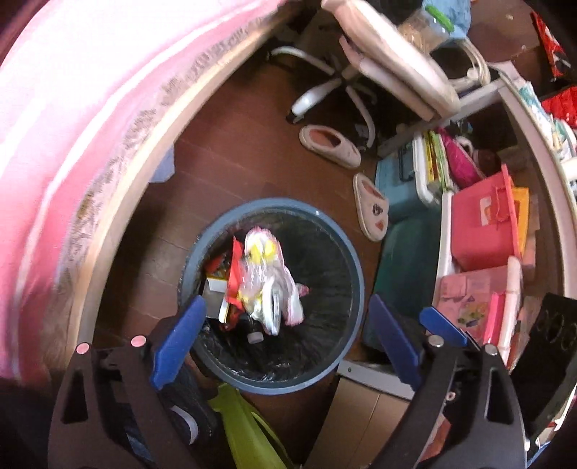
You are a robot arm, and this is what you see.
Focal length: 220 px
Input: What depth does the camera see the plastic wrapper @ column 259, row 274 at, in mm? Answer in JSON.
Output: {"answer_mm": 338}
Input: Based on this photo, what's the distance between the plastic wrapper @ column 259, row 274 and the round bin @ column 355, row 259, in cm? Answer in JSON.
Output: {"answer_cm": 15.1}
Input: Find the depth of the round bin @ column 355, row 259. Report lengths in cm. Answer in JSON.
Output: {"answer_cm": 33.8}
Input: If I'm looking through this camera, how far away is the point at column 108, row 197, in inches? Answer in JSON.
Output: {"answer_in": 8.5}
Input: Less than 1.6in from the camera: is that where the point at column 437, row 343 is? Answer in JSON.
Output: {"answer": false}
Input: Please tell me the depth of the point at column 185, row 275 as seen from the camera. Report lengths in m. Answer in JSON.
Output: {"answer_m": 0.222}
